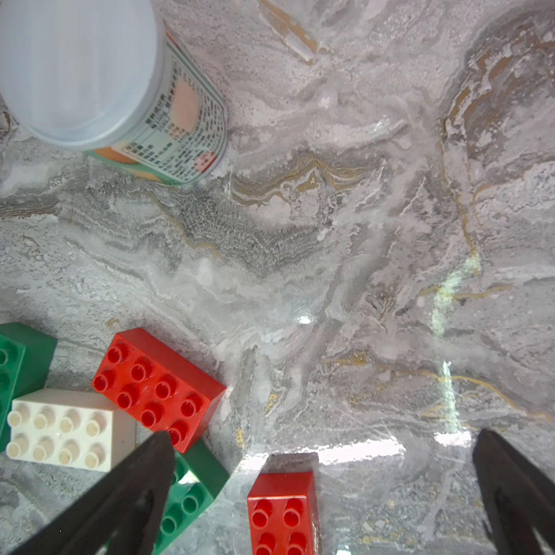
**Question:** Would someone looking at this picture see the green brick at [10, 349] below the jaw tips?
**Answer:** No.

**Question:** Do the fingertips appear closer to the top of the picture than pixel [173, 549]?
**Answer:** Yes.

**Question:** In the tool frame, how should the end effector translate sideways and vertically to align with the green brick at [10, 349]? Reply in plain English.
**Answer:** Shift 176 mm left and 27 mm down.

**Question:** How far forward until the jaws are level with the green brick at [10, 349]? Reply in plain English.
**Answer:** Approx. 74 mm.

